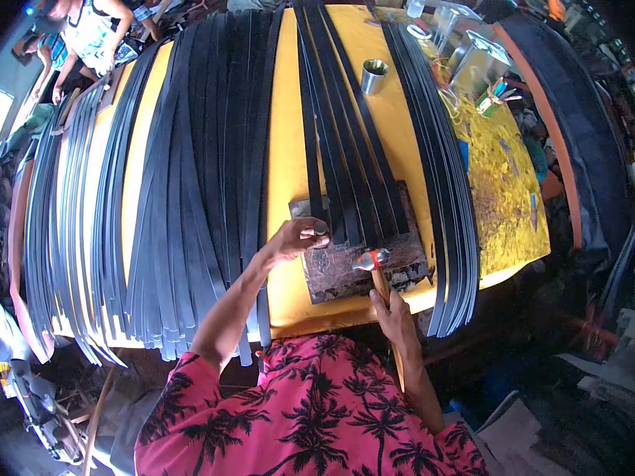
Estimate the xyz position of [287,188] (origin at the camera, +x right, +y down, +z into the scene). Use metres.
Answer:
(-0.075, -0.124, 0.594)

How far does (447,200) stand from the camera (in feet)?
1.916

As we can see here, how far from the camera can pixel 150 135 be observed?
1.916ft

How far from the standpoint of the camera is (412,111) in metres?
0.626

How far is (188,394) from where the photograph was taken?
0.224 metres

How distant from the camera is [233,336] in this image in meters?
0.388

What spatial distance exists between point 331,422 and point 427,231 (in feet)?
1.632

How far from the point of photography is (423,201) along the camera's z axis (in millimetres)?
592

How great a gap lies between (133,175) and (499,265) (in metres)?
1.141

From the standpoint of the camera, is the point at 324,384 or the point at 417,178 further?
the point at 417,178

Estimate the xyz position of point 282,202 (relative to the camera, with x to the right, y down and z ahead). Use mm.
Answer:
(-86, -87, 590)

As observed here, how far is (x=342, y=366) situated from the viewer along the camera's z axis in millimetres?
415

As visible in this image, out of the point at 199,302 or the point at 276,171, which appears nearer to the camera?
the point at 199,302

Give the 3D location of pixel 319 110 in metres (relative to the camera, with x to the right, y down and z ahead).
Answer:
(0.004, -0.360, 0.623)

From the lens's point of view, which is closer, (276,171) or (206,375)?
(206,375)

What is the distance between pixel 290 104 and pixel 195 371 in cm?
67.4

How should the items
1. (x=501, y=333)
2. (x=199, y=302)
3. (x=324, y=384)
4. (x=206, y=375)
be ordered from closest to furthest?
(x=206, y=375) < (x=324, y=384) < (x=199, y=302) < (x=501, y=333)

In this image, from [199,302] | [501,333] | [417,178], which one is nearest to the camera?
[199,302]

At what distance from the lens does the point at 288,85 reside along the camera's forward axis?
63.2 cm

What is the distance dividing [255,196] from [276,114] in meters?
0.252

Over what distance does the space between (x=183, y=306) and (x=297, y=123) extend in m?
0.560

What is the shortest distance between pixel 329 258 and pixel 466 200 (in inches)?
16.28

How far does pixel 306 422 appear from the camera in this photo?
229 mm
